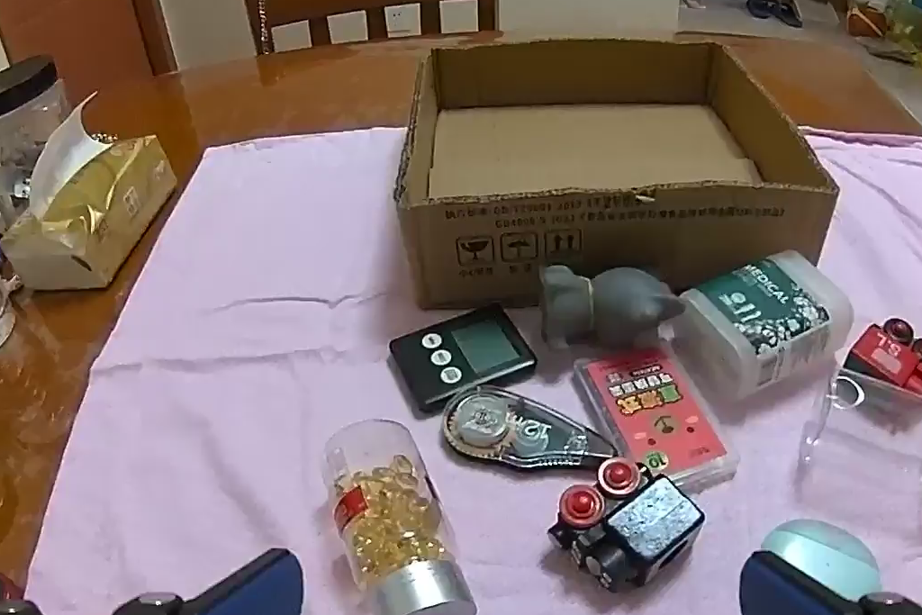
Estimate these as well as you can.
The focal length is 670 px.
Question: To make the red toy bump the black digital timer by a sideways shove, should the shove go leftward or rightward, as the camera sees it?
Answer: Leftward

Question: From the camera's view, which way should the black digital timer not be slid if it is meant to get closer to the red toy sideways: right or left?
Answer: Left

Question: To slide the pink cloth near (262,314) to the horizontal centre of the photo, which way should it move, left or right?
Answer: Right

